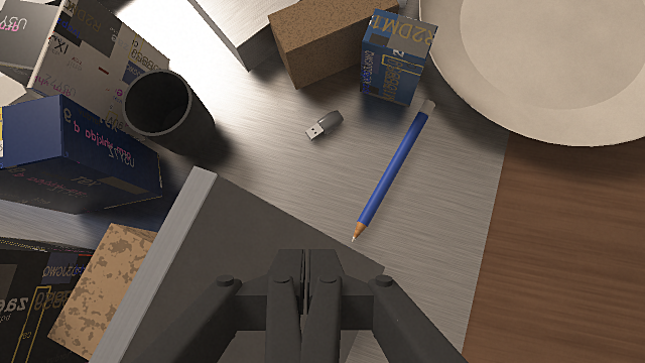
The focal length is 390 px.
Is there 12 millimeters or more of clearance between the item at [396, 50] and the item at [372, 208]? nope
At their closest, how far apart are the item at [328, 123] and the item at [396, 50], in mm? about 25 millimeters
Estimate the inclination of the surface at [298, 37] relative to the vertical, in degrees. about 90 degrees
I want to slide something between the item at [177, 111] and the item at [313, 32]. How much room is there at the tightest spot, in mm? about 68 millimeters
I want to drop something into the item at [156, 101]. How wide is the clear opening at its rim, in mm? about 44 millimeters
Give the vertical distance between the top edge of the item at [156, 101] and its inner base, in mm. about 49 millimeters
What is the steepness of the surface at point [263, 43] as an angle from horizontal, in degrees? about 90 degrees
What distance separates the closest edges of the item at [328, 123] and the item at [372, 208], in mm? about 47 millimeters
